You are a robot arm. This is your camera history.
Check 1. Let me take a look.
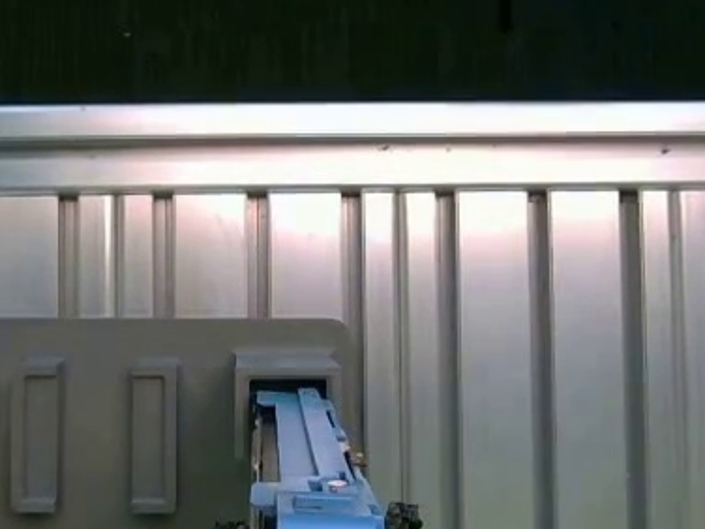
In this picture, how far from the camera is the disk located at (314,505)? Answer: 0.146 m
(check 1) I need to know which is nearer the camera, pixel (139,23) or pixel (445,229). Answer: Pixel (445,229)
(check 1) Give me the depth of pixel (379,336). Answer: 0.317 m
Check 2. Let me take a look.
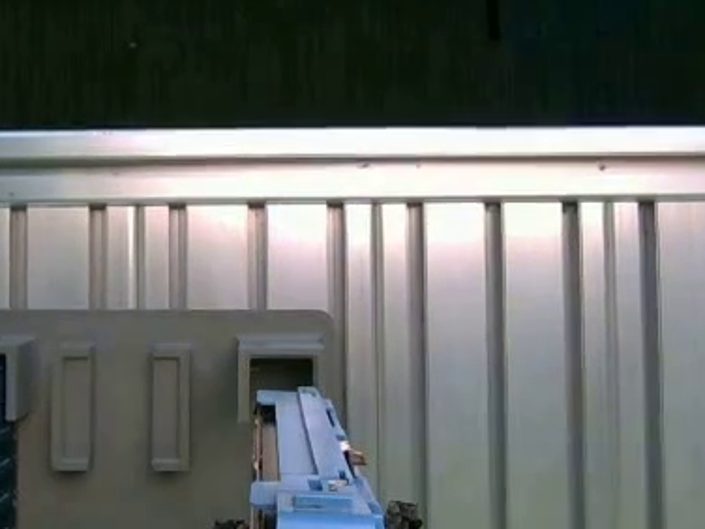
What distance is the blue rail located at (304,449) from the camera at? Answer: 0.199 m
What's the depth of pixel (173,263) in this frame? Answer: 0.364 m
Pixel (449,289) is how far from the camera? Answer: 0.383 m
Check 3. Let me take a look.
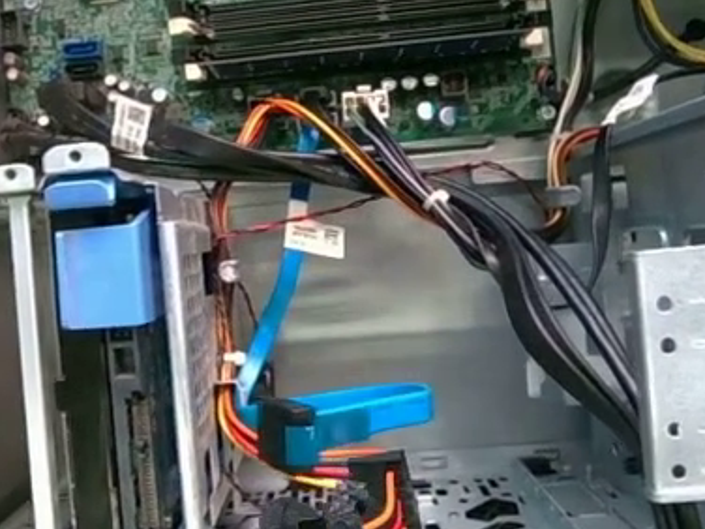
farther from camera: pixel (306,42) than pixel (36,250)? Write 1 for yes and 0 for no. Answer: 1
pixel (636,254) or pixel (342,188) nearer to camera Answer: Pixel (636,254)
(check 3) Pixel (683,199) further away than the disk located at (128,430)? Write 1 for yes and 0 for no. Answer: 1
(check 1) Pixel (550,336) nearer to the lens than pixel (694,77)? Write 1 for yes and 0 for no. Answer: 1
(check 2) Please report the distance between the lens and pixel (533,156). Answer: 0.389 m
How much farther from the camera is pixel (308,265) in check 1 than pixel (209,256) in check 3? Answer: 0.050 m
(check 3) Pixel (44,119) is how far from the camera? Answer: 0.309 m
